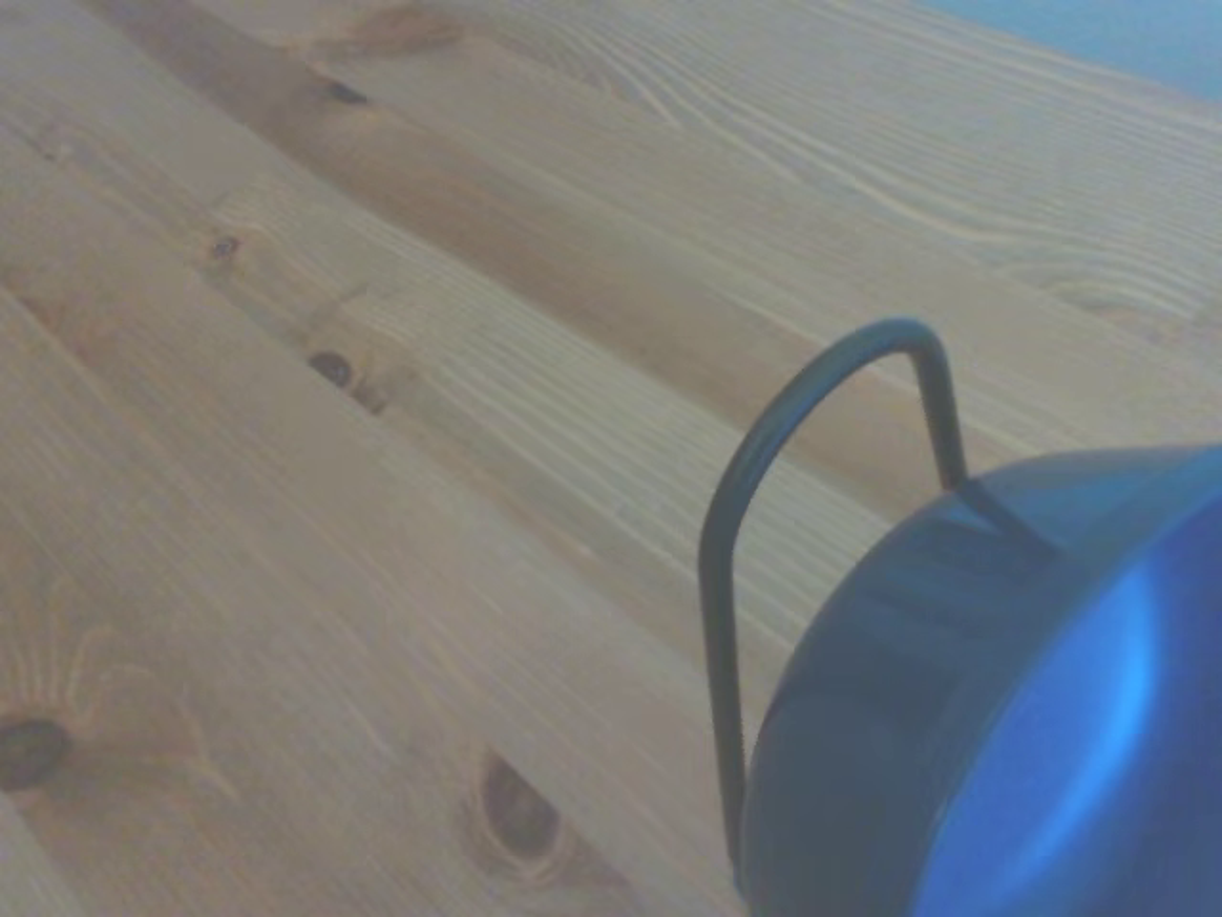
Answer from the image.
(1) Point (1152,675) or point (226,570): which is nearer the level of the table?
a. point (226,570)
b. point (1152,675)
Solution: a
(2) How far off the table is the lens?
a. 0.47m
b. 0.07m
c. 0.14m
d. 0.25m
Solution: d
